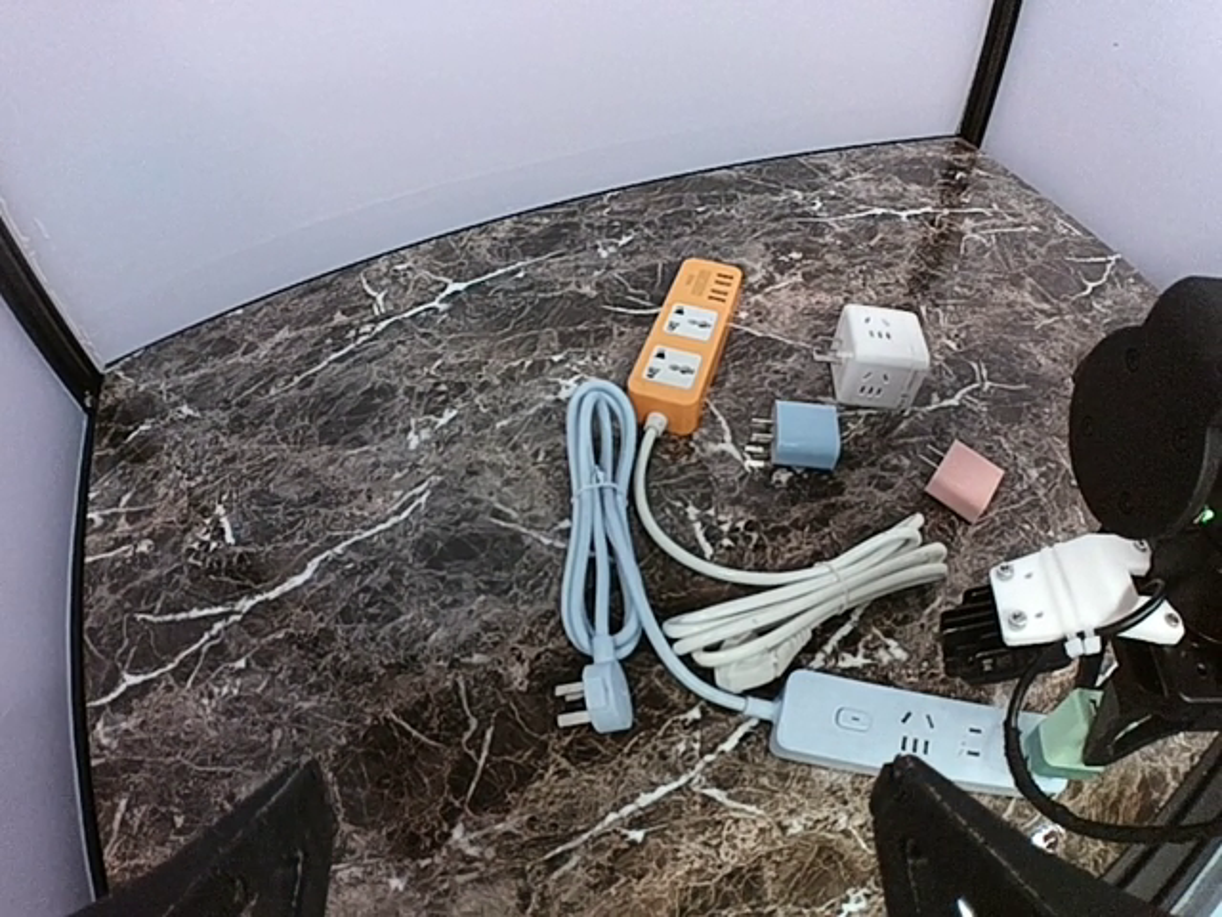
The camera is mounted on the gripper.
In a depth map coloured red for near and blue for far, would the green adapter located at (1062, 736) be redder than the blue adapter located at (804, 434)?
yes
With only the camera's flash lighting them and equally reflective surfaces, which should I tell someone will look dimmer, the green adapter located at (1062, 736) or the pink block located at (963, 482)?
the pink block
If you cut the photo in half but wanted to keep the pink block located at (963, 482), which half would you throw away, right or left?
left
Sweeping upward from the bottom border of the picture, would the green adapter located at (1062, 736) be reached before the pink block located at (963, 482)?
yes
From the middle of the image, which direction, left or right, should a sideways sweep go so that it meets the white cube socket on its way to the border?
right
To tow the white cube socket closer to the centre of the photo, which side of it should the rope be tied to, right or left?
left
